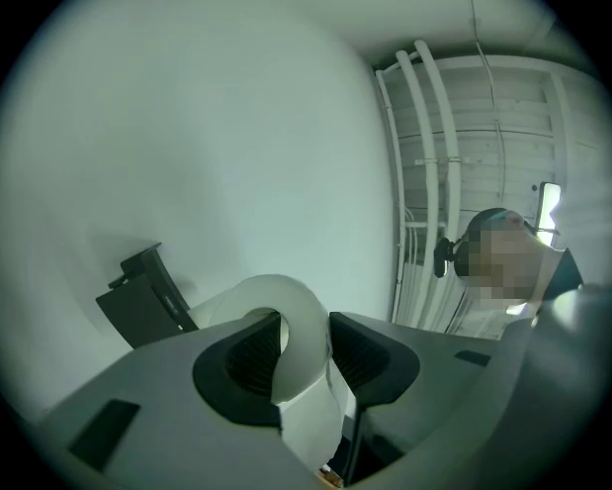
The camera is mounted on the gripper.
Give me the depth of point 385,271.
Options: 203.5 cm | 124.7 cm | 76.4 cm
124.7 cm
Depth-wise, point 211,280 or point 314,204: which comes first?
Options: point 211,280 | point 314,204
point 211,280
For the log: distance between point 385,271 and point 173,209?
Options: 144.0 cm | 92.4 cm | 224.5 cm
144.0 cm
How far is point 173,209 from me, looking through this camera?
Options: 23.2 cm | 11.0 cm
23.2 cm
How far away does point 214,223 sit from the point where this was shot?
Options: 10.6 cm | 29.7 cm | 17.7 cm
29.7 cm
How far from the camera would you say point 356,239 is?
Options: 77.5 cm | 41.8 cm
77.5 cm
